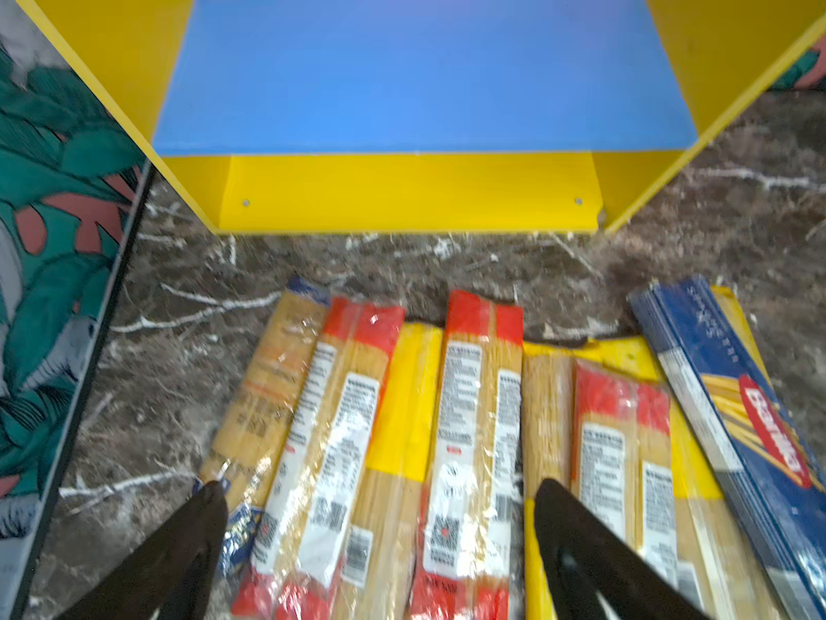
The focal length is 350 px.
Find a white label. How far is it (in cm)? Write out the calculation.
Position in the image: (337, 483)
Opposite edges: (319, 474), (358, 485)
Apparent size = √((358 − 319)² + (485 − 474)²) = 41 px
Physical size ≈ 3.6 cm
Distance from the camera = focal length × physical size ÷ apparent size = 350 × 3.6 ÷ 41 = 30.7 cm
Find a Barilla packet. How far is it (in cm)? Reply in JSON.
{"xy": [719, 401], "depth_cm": 30.0}
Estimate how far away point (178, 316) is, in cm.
41.3
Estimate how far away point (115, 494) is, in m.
0.348
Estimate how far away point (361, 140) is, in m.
0.313
